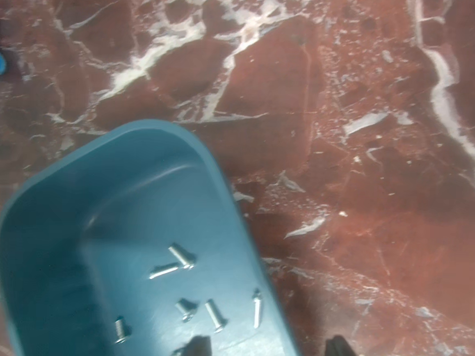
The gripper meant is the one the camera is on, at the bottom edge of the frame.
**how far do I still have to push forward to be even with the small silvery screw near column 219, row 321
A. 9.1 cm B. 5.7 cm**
A.

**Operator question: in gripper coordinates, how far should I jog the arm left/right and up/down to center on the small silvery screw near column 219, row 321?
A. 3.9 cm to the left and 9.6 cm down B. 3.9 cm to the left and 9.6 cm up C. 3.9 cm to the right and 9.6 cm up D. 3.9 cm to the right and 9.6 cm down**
A.

